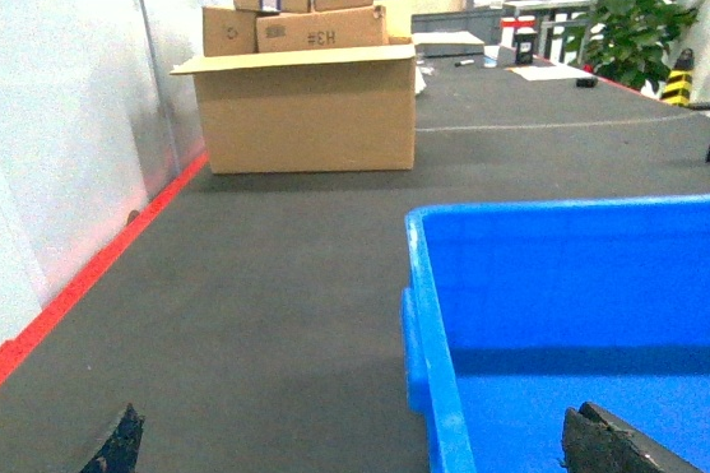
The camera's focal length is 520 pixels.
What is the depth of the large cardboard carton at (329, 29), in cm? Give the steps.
Real span ≈ 25.3 cm
Opposite edges: (258, 35), (385, 25)
Span in the image = √((385 - 258)² + (35 - 25)²) = 127 px
Depth = focal length × real span / span in the image = 520 × 25.3 / 127 = 103.6 cm
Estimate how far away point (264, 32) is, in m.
1.04
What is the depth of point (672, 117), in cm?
133.5
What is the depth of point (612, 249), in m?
0.47
